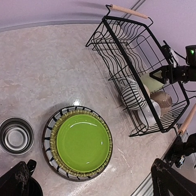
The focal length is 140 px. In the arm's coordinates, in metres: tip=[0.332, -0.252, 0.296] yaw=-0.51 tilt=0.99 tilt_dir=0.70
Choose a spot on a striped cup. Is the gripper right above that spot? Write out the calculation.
Striped cup: at (133, 95)
Spot straight below the gripper: (35, 162)
Offset right in the image ≈ 0.263 m
Offset up in the image ≈ 0.202 m
Image right, in the arm's axes = (cos(yaw), sin(yaw)) = (cos(-0.51), sin(-0.51)) = (0.873, -0.488)
Image up, in the arm's axes = (-sin(yaw), cos(yaw)) = (0.488, 0.873)
Move = offset right · image right + offset up · image up = 0.263 · (0.873, -0.488) + 0.202 · (0.488, 0.873) = (0.328, 0.048) m
Goal = tip + move = (0.332, -0.252) + (0.328, 0.048) = (0.660, -0.204) m
Distance to move = √(0.328² + 0.048²) = 0.331 m
Lined up (within 0.02 m)? 0.331 ≥ 0.02, so no
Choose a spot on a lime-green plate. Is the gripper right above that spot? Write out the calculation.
Lime-green plate: at (83, 143)
Spot straight below the gripper: (35, 162)
Offset right in the image ≈ 0.117 m
Offset up in the image ≈ 0.056 m
Image right, in the arm's axes = (cos(yaw), sin(yaw)) = (cos(-0.51), sin(-0.51)) = (0.873, -0.488)
Image up, in the arm's axes = (-sin(yaw), cos(yaw)) = (0.488, 0.873)
Move = offset right · image right + offset up · image up = 0.117 · (0.873, -0.488) + 0.056 · (0.488, 0.873) = (0.129, -0.008) m
Goal = tip + move = (0.332, -0.252) + (0.129, -0.008) = (0.461, -0.260) m
Distance to move = √(0.129² + (-0.008)²) = 0.129 m
Lined up (within 0.02 m)? 0.129 ≥ 0.02, so no
